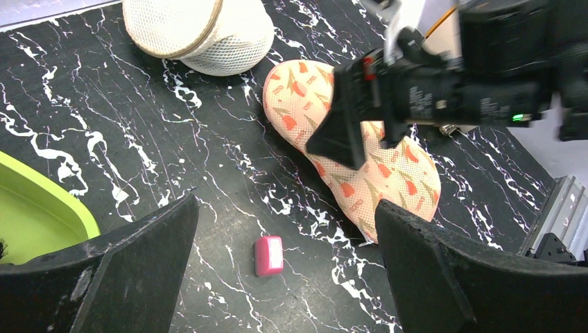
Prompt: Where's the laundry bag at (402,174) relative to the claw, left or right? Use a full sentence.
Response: For alignment with the laundry bag at (402,174), the direction of travel is right.

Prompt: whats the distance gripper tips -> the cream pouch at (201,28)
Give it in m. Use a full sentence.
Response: The distance separating the cream pouch at (201,28) from the fingertips is 0.278 meters.

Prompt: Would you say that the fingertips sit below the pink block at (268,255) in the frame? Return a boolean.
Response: False.

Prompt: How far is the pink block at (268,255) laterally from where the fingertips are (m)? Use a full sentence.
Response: The horizontal offset in the image from the tool tip to the pink block at (268,255) is 0.020 meters left.

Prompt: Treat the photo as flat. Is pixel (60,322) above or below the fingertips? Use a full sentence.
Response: In the photo, pixel (60,322) is below the fingertips.

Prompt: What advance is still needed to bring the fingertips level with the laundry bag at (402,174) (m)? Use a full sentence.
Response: To be level with the laundry bag at (402,174), the gripper must still advance 0.176 meters.

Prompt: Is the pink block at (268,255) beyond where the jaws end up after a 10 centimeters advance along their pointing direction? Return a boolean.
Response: false

